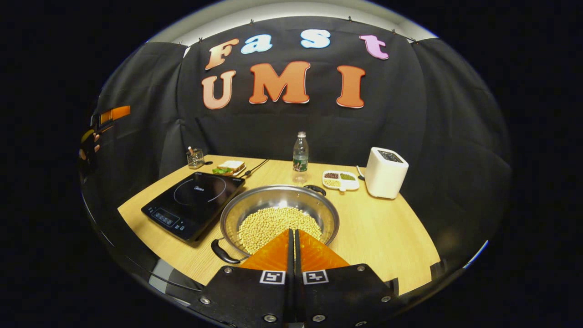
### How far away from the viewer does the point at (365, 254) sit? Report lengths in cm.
Estimated at 25.1 centimetres.

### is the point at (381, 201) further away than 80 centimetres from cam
No.

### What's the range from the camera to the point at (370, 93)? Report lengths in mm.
652 millimetres.

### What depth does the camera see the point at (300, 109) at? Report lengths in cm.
75.9 centimetres.

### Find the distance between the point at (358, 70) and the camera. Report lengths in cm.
Roughly 60.0 centimetres from the viewpoint.

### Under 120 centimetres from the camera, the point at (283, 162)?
Yes.

